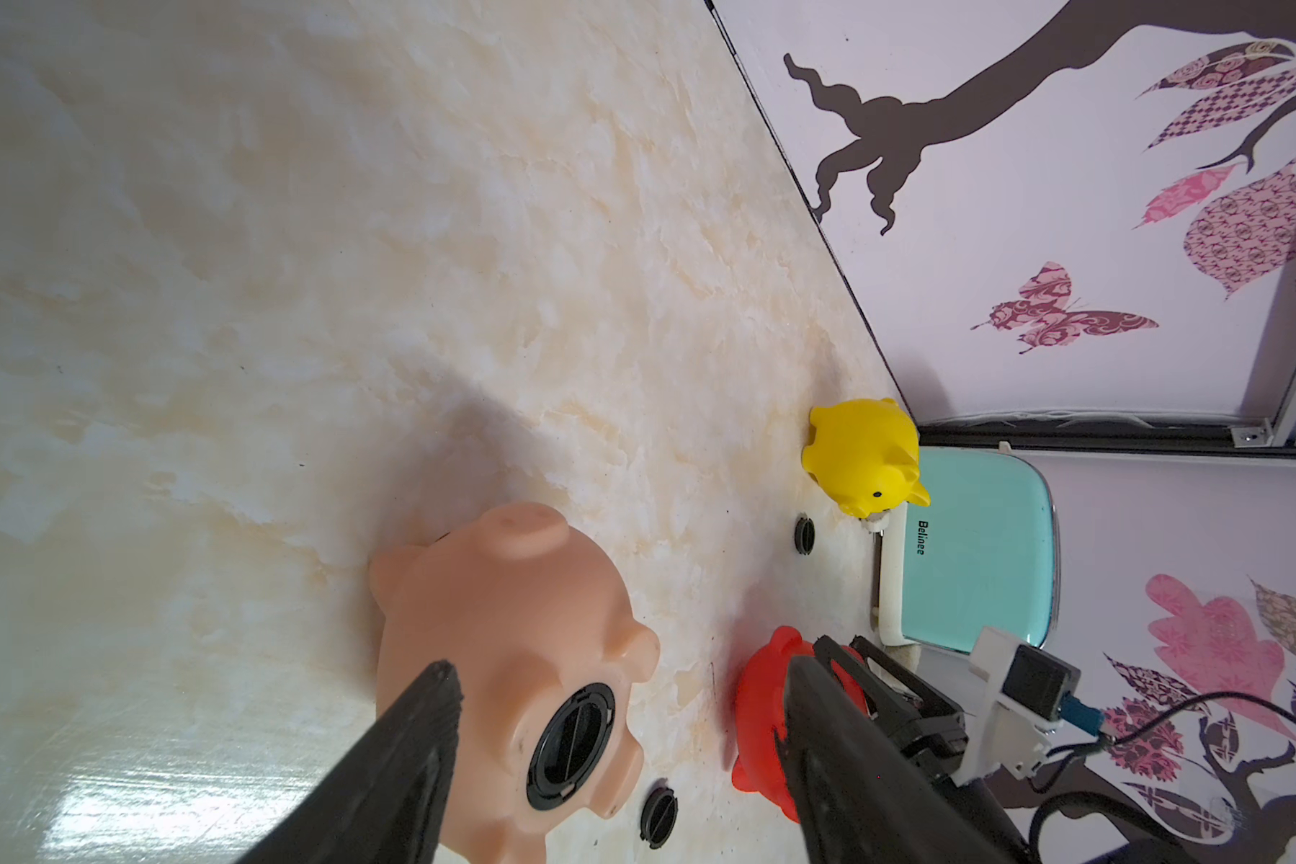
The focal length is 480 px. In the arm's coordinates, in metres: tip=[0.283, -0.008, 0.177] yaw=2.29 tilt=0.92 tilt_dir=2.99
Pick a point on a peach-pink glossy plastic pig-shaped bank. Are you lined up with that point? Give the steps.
Peach-pink glossy plastic pig-shaped bank: pixel (512, 602)
Spot straight below the gripper: (349, 559)
Error right in the picture ≈ 0.027 m
Error up in the picture ≈ -0.005 m
Picture right, in the arm's axes = (cos(yaw), sin(yaw)) = (cos(2.29), sin(2.29)) = (-0.659, 0.752)
Picture up, in the arm's axes = (-sin(yaw), cos(yaw)) = (-0.752, -0.659)
Move = error right * picture right + error up * picture up = 0.027 * (-0.659, 0.752) + (-0.005) * (-0.752, -0.659) = (-0.014, 0.024) m
Target = tip + move = (0.283, -0.008) + (-0.014, 0.024) = (0.269, 0.016) m
Length of the move = sqrt((-0.014)^2 + 0.024^2) = 0.028 m
Lined up (within 0.02 m)? 0.028 >= 0.02, so no
